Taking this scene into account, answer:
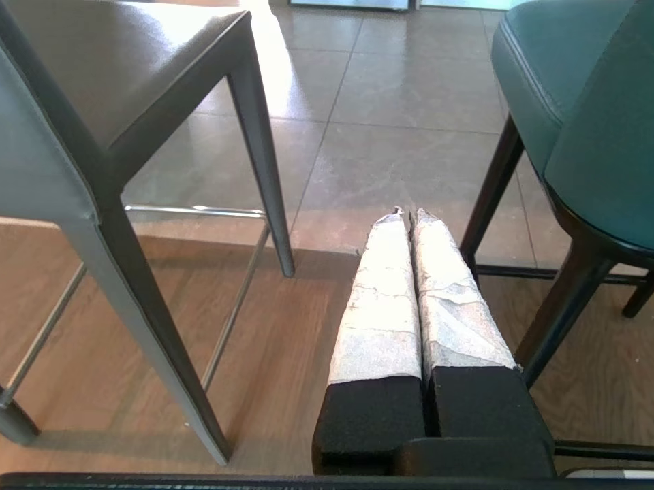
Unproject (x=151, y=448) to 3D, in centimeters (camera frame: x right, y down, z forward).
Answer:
(-29.6, 34.7, 76.7)

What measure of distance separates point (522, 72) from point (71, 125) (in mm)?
384

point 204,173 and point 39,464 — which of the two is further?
point 204,173

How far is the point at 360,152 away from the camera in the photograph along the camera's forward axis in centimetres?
133.1

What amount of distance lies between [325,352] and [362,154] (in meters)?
0.68

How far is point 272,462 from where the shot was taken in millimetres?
735

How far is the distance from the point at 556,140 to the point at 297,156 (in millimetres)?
1043

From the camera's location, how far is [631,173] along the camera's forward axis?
0.891 feet

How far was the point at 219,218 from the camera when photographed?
1.15m

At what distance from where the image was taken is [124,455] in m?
0.76

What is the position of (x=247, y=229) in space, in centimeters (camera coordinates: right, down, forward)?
(-19.3, -4.0, 111.7)

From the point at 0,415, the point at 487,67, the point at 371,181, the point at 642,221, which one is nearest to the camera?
the point at 642,221

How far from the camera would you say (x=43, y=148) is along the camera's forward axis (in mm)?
315

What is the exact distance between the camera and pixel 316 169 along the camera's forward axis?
4.190 feet

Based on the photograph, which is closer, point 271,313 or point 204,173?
point 271,313

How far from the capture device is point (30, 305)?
0.98 metres

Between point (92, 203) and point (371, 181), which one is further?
point (371, 181)

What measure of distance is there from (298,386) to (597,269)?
1.931 feet

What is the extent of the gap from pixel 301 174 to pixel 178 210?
34.3cm

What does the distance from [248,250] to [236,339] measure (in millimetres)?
247

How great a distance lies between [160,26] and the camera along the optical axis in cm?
54.1

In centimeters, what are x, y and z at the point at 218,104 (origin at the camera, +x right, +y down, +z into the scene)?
(-36.1, -47.4, 152.5)

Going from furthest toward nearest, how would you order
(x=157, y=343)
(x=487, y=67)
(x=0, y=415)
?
1. (x=487, y=67)
2. (x=0, y=415)
3. (x=157, y=343)
